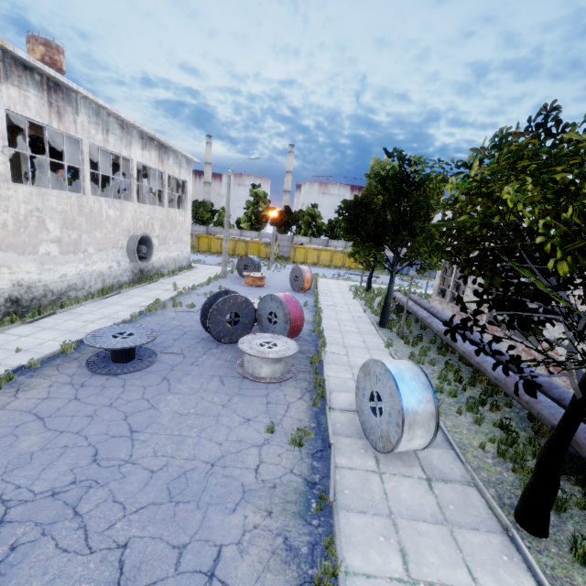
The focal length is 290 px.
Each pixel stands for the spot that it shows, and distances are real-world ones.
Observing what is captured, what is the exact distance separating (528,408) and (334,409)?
16.6ft

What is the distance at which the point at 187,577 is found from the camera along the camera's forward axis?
4.07 metres

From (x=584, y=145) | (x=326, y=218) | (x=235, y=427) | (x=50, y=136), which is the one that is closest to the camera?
(x=584, y=145)

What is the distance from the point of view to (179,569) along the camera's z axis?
4.16m

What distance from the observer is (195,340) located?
39.4 feet

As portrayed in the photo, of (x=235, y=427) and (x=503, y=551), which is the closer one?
(x=503, y=551)

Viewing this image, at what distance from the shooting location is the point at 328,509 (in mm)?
5293

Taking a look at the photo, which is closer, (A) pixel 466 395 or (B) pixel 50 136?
(A) pixel 466 395

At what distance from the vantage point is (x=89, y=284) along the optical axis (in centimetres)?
1588

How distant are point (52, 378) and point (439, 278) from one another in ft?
72.6

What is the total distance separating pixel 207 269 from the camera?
95.6 ft

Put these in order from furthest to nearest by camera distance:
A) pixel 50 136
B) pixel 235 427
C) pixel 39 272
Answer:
1. pixel 50 136
2. pixel 39 272
3. pixel 235 427

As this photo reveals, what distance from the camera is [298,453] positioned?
6531 millimetres

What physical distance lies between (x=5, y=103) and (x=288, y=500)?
15882 mm

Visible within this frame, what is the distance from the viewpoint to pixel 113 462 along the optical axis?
19.0 ft

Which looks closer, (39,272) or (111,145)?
(39,272)

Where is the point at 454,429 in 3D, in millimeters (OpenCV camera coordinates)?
(4402, 3728, 7980)

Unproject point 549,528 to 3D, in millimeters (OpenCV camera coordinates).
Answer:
(4718, 4331, 5383)

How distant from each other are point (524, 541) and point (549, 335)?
8.97m

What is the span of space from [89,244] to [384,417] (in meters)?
16.6

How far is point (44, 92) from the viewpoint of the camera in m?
12.1

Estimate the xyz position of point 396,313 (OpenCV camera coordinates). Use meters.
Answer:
(6.65, 1.33, 18.91)

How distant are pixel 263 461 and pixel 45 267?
527 inches
